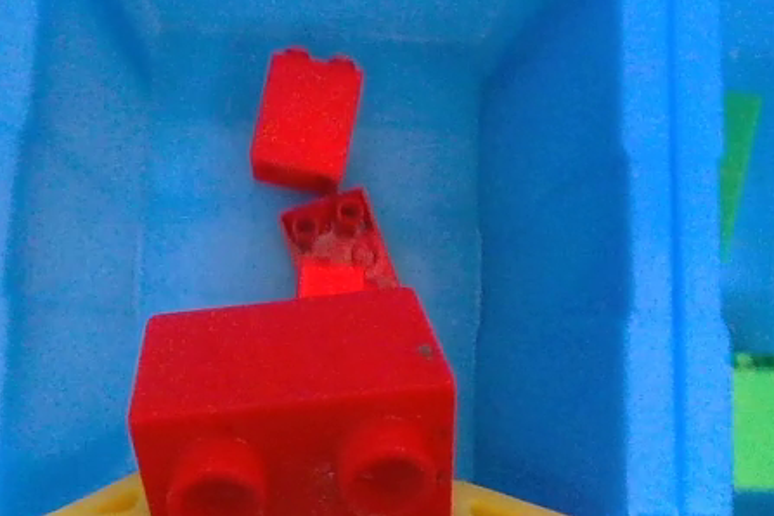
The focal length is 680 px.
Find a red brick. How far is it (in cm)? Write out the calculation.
Pixel: (291, 437)
Edges: (144, 483), (449, 483)
Size in the image = 449 - 144 = 305 px
Actual size ≈ 2.9 cm
Depth = focal length * actual size / size in the image = 680 * 2.9 / 305 = 6.5 cm
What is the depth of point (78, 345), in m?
0.192
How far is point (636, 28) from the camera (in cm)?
15.1
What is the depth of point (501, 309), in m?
0.226
